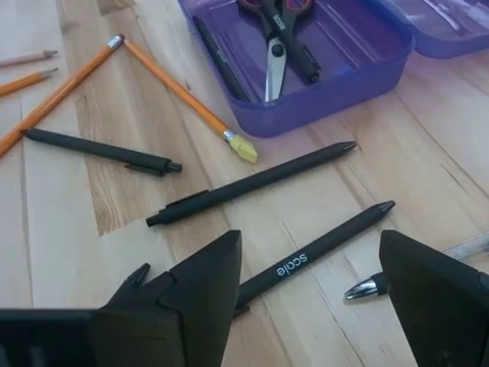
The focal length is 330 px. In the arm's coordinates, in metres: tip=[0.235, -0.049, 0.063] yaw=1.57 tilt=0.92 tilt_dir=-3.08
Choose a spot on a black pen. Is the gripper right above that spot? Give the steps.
Black pen: pixel (220, 59)
Where the gripper would land: (314, 300)
Error right in the image ≈ -0.069 m
Error up in the image ≈ 0.193 m
Image right, in the arm's axes = (cos(yaw), sin(yaw)) = (cos(1.57), sin(1.57)) = (0.001, 1.000)
Image up, in the arm's axes = (-sin(yaw), cos(yaw)) = (-1.000, 0.001)
Move = error right × image right + error up × image up = -0.069 × (0.001, 1.000) + 0.193 × (-1.000, 0.001) = (-0.193, -0.069) m
Goal = tip + move = (0.235, -0.049) + (-0.193, -0.069) = (0.042, -0.118) m
Length of the move = √((-0.193)² + (-0.069)²) = 0.205 m
Lined up (within 0.02 m)? 0.205 ≥ 0.02, so no
